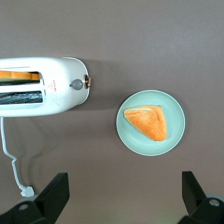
would 8 inches of forward travel leave the gripper short of the button at pixel <77, 84>
[1] Yes [2] No
[1]
Find the left/right offset of the button at pixel <77, 84> relative to the tips of the gripper.
[1] left by 5.0 inches [2] right by 5.0 inches
[1]
Operator here: in the gripper camera, should I jog up or down to aim at the button at pixel <77, 84>?
[1] down [2] up
[2]
